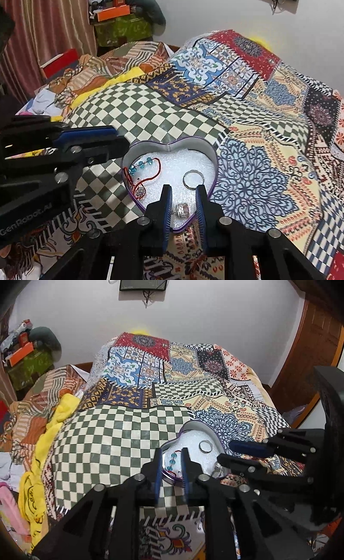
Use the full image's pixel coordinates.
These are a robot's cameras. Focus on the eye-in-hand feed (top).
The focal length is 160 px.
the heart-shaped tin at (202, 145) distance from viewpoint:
17 cm
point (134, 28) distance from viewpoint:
120 cm
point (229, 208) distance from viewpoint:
16 cm
